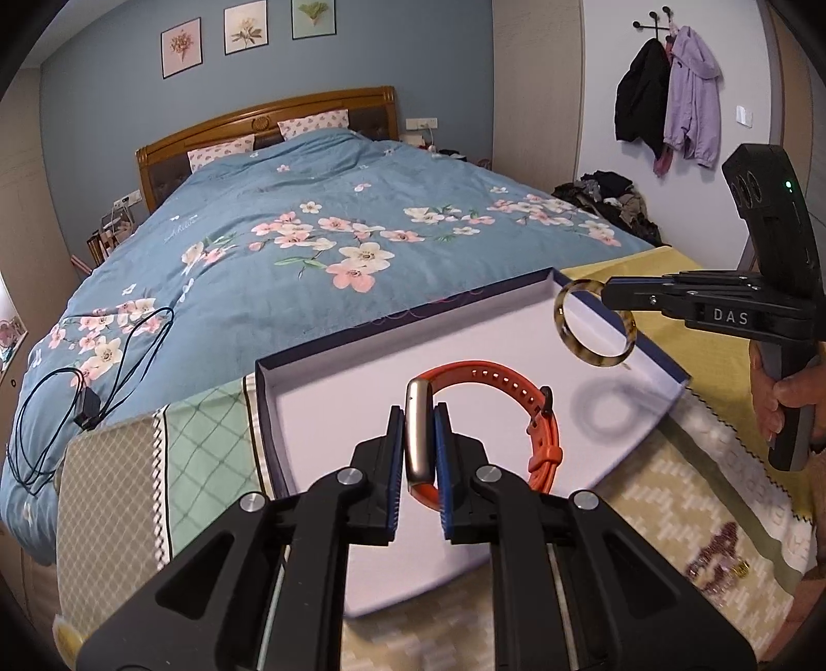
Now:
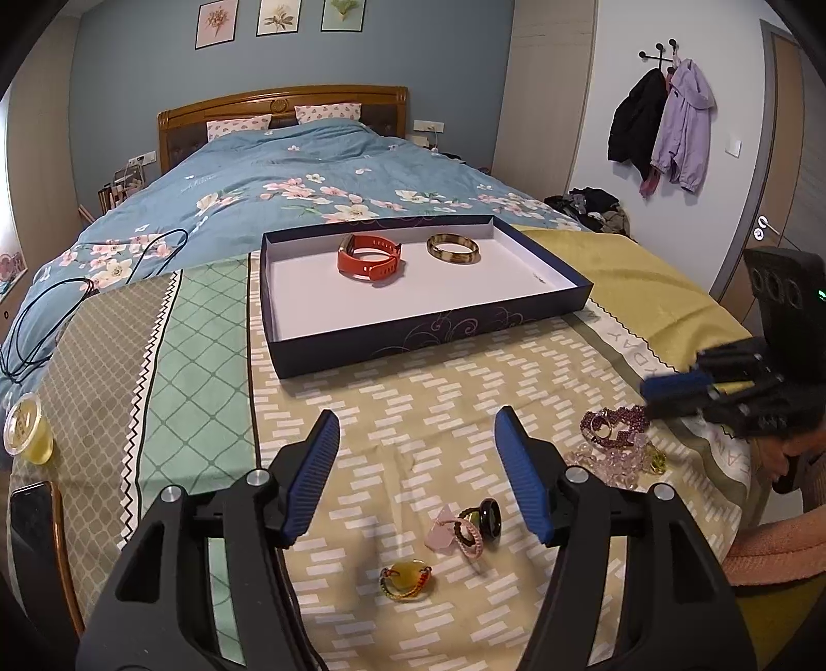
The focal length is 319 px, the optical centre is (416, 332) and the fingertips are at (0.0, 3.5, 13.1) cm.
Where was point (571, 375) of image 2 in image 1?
[674, 520]
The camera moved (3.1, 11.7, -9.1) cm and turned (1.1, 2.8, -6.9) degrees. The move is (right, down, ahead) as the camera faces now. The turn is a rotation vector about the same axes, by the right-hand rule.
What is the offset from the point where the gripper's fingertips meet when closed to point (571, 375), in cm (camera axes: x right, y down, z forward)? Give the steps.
In image 1: (674, 520)
Lens distortion: too large to triangulate
Estimated depth ≈ 22.9 cm
Right of the camera ≈ 12.2 cm
Down from the camera ≈ 3.4 cm
From the fingertips = (right, down, depth) − fingertips = (12.2, 3.4, 22.9) − (0.0, 3.5, 13.1) = (12.2, -0.1, 9.8) cm
Between the fingers? no
